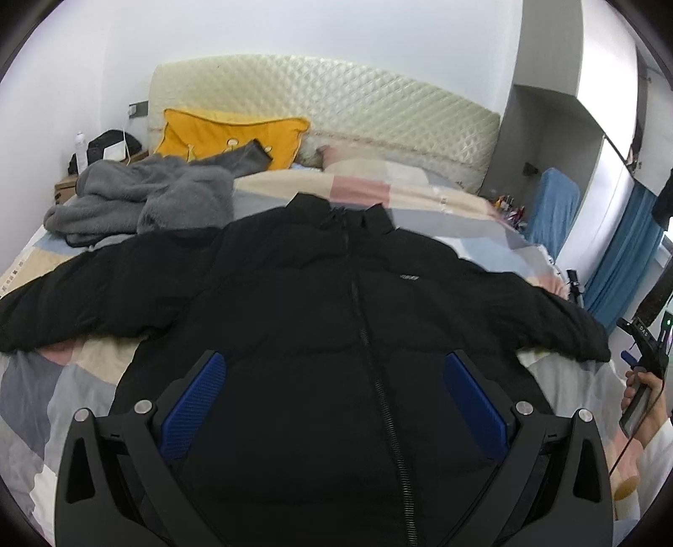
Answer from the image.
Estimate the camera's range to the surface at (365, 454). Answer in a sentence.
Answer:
From the lens, the surface at (365, 454) is about 17.2 centimetres away.
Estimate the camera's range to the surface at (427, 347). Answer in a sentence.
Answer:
From the lens, the surface at (427, 347) is about 29.6 centimetres away.
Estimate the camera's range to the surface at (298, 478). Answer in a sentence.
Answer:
From the lens, the surface at (298, 478) is about 14.9 centimetres away.
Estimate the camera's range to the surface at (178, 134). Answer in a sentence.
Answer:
From the lens, the surface at (178, 134) is about 79.9 centimetres away.
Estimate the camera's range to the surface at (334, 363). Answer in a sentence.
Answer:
From the lens, the surface at (334, 363) is about 25.8 centimetres away.
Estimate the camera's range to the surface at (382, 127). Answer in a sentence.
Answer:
From the lens, the surface at (382, 127) is about 100.4 centimetres away.
